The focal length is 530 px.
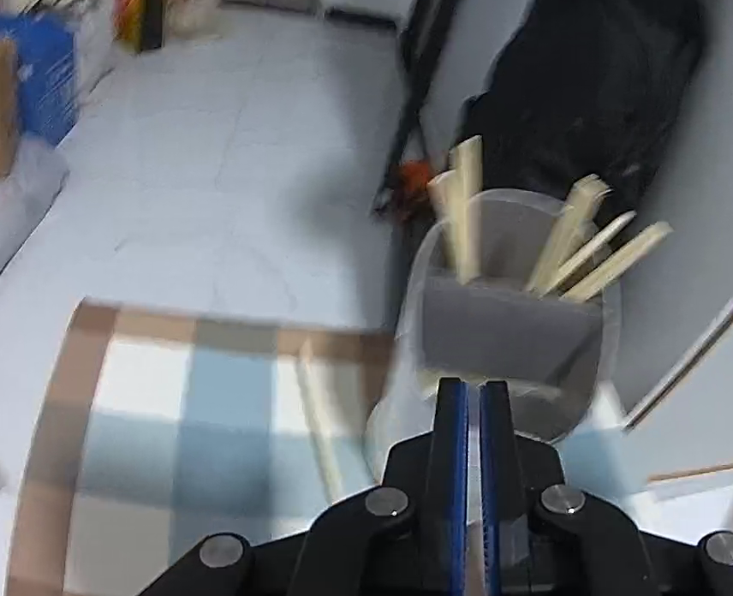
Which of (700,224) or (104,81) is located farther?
(104,81)

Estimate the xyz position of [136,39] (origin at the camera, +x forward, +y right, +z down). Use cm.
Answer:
(154.1, -83.3, -85.2)

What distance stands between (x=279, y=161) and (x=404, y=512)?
1.29 meters

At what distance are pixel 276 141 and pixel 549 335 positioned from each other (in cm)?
122.0

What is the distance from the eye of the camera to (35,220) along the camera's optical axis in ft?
3.08

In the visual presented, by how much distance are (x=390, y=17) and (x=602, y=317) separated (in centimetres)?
233.3

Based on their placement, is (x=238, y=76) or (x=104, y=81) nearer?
(x=104, y=81)

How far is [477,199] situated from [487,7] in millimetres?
1065

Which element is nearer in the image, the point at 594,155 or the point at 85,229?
the point at 594,155

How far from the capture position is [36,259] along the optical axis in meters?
0.90

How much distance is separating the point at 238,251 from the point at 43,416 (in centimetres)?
77.3

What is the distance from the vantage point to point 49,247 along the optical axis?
93.1cm

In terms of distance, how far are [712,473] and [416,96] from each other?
36.58 inches

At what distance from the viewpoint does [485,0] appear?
1.11 metres

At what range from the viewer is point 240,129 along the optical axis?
1363 mm

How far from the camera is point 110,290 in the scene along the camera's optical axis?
0.90m

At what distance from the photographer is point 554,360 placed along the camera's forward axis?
0.933ft

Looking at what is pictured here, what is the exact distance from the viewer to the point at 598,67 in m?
0.39

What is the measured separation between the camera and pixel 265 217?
44.69 inches

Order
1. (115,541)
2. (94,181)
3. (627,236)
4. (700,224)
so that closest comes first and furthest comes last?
(115,541)
(700,224)
(627,236)
(94,181)

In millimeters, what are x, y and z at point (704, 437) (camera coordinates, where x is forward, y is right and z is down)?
(598, 452, 201)

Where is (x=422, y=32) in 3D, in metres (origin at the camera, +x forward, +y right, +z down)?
(1.950, 0.195, -1.079)

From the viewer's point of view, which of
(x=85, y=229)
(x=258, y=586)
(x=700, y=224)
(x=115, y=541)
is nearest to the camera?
(x=258, y=586)
